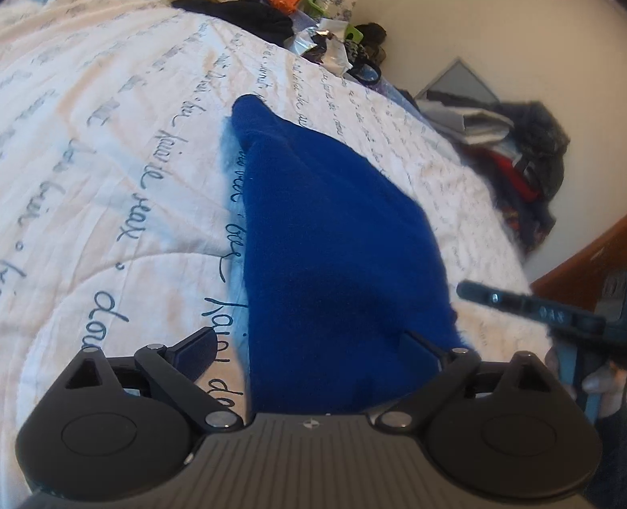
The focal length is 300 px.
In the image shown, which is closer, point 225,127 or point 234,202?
point 234,202

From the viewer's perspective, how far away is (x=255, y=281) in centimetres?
16.8

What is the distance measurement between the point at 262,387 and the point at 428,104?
2181mm

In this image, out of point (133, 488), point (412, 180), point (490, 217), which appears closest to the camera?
point (133, 488)

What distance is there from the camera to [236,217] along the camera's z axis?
19.9cm

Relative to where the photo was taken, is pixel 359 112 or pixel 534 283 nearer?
pixel 359 112

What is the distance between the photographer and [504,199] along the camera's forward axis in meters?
1.511

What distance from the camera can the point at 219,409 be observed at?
0.063 m

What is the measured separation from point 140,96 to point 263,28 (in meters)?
0.501

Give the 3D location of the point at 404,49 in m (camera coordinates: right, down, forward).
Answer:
(0.834, -1.872, 2.151)

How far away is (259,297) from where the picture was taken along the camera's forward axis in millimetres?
162

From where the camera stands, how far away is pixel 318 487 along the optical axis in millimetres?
40

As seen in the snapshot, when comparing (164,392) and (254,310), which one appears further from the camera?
(254,310)

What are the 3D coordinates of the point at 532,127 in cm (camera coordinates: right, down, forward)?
(130.5, -76.8, 129.4)

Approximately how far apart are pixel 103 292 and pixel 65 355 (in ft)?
0.127

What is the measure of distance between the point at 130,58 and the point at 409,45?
2.746m

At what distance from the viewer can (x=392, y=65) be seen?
2277 mm

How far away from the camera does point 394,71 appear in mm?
2279

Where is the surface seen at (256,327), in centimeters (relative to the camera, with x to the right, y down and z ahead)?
(-3.0, 3.8, 15.1)

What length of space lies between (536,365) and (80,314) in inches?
7.40

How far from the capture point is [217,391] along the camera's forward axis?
12.9 centimetres

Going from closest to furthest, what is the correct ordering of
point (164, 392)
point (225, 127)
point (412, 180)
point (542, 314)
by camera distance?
point (164, 392) < point (542, 314) < point (225, 127) < point (412, 180)

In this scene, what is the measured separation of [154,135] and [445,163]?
0.725 m
